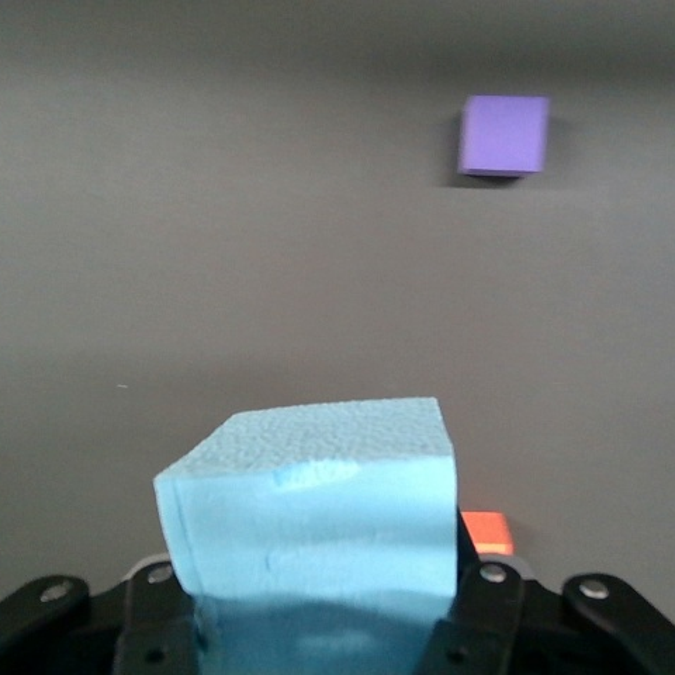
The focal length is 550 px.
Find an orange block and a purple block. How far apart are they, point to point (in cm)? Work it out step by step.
Orange block: pixel (487, 532), depth ≈ 55.8 cm
Purple block: pixel (504, 134), depth ≈ 46.4 cm
Gap in the image plane ≈ 37.4 cm
Depth gap = 55.8 - 46.4 = 9.4 cm
Distance = sqrt(gap in the image plane^2 + depth gap^2) = sqrt(37.4^2 + 9.4^2) = 38.6 cm
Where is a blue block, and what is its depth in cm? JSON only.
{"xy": [311, 543], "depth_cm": 10.9}
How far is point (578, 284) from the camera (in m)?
0.54
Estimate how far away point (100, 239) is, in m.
0.56
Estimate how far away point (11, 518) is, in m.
0.64
